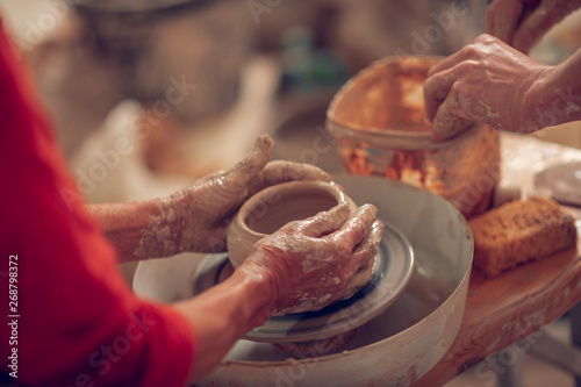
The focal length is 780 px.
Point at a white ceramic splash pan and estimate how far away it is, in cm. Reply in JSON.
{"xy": [387, 331], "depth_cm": 91.1}
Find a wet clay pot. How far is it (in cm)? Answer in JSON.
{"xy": [279, 213], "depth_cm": 97.7}
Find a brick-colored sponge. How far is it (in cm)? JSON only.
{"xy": [521, 234], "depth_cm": 100.3}
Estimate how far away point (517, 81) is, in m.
0.907
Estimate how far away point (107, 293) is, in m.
0.667
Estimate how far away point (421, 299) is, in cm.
95.0
